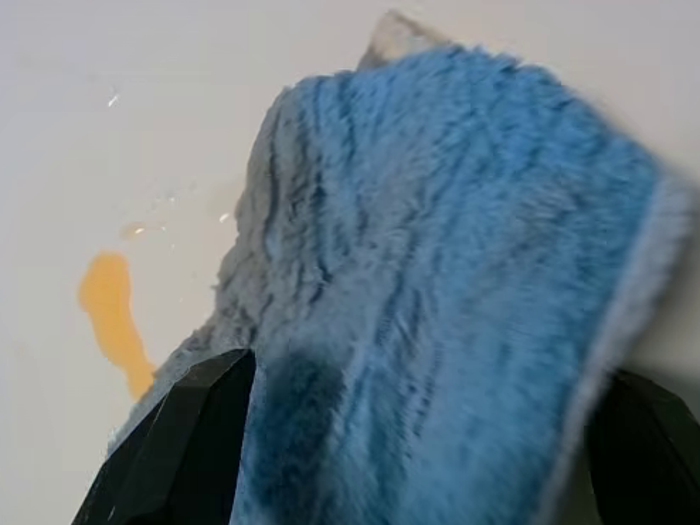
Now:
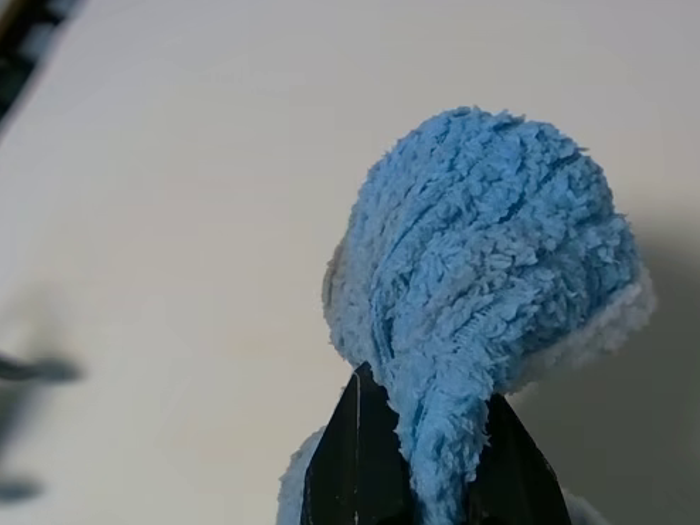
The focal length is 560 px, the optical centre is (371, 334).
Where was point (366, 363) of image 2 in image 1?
on the gripper
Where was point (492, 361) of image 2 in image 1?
moved
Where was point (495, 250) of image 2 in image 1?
moved
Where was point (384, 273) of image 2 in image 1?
moved
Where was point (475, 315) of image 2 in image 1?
moved
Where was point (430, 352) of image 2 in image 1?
moved
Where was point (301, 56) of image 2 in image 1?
out of view
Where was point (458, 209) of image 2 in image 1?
moved
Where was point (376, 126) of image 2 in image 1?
out of view
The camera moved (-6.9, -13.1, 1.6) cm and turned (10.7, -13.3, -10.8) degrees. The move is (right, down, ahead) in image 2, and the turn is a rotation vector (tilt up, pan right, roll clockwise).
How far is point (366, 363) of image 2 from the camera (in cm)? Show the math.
Same point in image 1: it moves with the camera, so can't triangulate
Estimated depth ≈ 10.7 cm
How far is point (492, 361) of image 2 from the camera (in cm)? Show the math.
Same point in image 1: it moved, so can't triangulate
Estimated depth ≈ 8.6 cm
